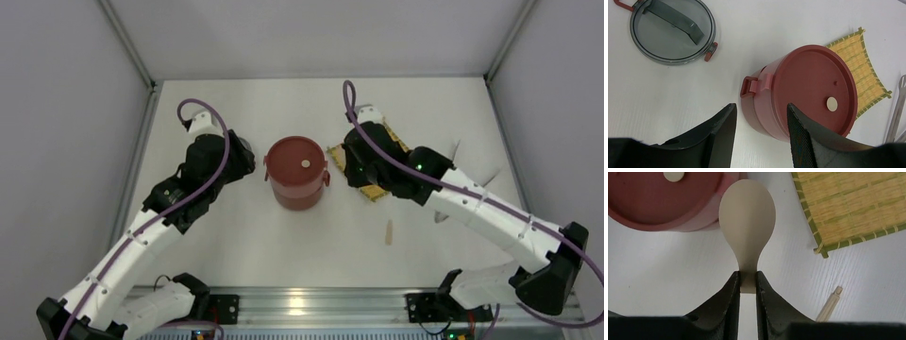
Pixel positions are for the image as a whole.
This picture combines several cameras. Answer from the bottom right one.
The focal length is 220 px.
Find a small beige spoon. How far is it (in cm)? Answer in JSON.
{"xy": [747, 214], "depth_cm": 13.7}
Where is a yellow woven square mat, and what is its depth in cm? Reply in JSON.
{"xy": [859, 174], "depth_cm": 32.9}
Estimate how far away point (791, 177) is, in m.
0.35
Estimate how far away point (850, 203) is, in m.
0.33
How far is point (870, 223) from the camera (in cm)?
32.8
